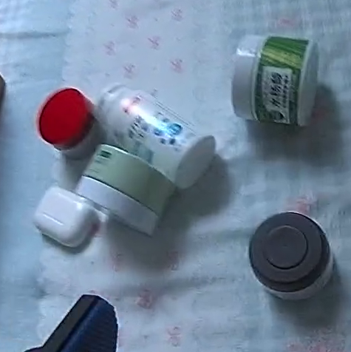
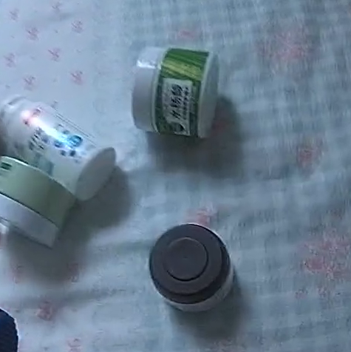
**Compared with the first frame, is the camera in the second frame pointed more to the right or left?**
Right

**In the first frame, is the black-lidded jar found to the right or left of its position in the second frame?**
Right

